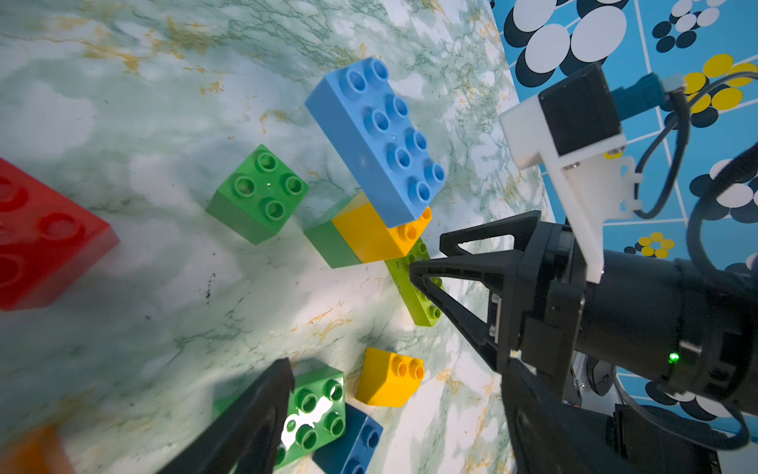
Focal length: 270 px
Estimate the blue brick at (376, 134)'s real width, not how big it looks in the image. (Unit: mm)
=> The blue brick at (376, 134): about 36 mm.
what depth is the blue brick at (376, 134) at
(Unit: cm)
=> About 10 cm from the camera.
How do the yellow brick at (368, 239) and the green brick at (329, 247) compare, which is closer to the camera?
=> Closer: the yellow brick
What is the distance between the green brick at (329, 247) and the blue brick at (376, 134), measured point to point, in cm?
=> 9 cm
